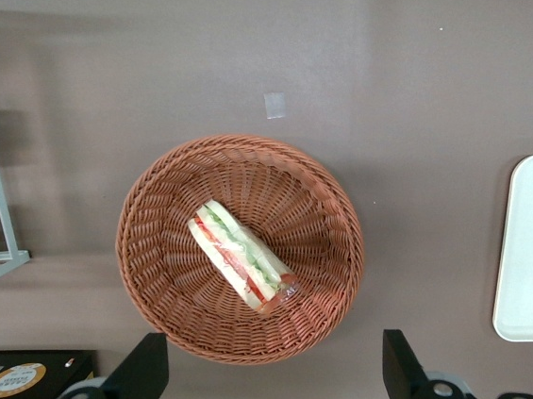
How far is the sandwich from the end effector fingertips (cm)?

approximately 23.8 cm

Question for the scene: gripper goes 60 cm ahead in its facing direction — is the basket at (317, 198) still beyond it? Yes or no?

no

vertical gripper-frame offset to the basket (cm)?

up: 0.9 cm

